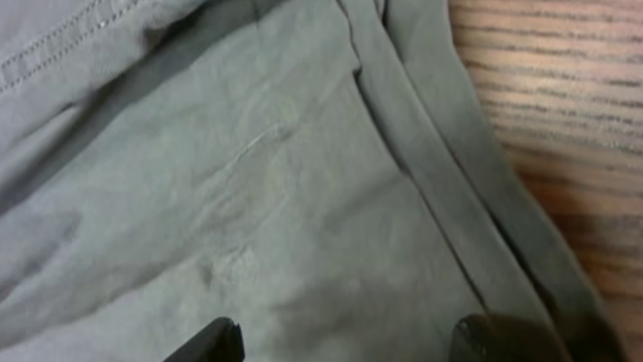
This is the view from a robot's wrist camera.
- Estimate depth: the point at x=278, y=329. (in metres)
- about 0.135 metres
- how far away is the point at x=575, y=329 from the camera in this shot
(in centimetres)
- about 10.8 centimetres
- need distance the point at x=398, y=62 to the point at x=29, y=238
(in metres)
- about 0.151 metres
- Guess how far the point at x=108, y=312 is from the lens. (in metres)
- about 0.162 metres
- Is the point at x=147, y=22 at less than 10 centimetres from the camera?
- no
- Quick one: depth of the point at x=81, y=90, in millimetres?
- about 164 millimetres
